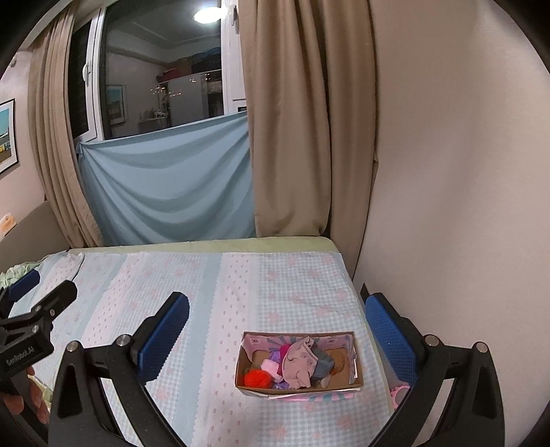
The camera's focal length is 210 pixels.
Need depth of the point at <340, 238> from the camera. I'd estimate 103.6cm.
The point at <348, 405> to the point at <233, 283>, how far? 62.4cm or so.
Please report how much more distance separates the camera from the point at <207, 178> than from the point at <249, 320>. The point at <207, 178> sits 42.1cm further back.
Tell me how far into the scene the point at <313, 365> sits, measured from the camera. I'd say 43.8cm.
